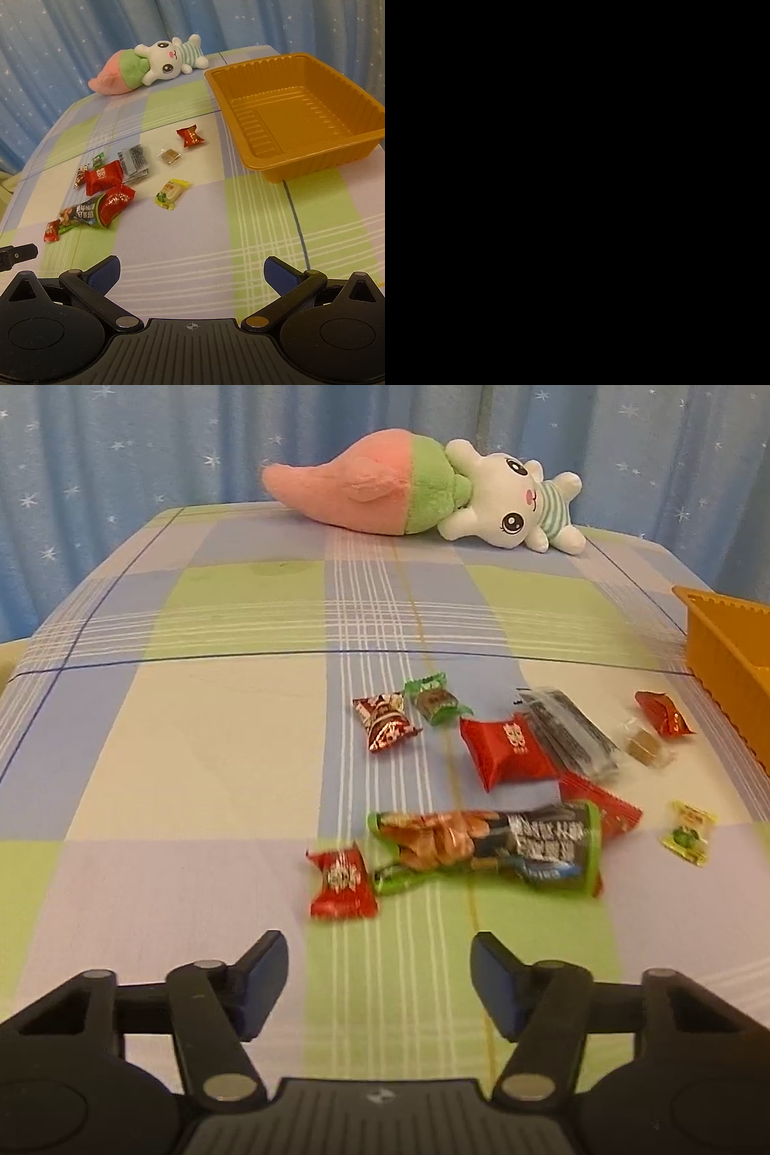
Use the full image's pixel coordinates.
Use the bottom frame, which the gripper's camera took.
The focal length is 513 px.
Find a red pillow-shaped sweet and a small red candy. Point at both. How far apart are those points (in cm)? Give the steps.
Red pillow-shaped sweet: pixel (506, 751), depth ≈ 27.8 cm
Small red candy: pixel (342, 883), depth ≈ 23.5 cm
Difference across the image ≈ 11.0 cm
Depth difference = 27.8 - 23.5 = 4.3 cm
Total distance = √(difference across the image² + depth difference²) = √(11.0² + 4.3²) = 11.8 cm
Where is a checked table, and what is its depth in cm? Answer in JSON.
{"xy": [189, 768], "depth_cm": 29.4}
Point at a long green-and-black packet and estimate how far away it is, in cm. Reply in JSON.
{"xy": [490, 850], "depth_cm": 23.4}
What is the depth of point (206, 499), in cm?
66.2
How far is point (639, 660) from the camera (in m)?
0.406
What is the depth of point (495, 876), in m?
0.257
